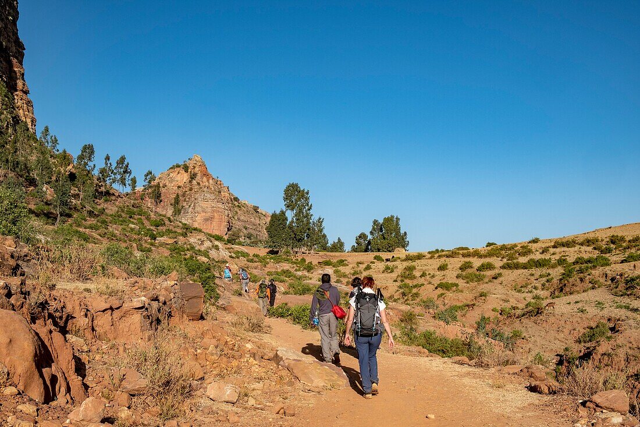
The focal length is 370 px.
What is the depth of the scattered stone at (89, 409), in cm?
389.6
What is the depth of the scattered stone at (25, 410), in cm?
357.6
